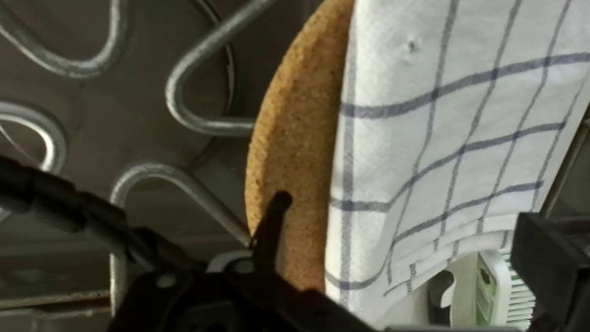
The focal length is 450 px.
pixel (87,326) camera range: 24 centimetres.
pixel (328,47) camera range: 15 centimetres.
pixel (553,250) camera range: 13 centimetres.
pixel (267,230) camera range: 14 centimetres.
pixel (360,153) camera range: 16 centimetres.
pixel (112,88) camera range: 19 centimetres.
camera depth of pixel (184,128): 21 centimetres.
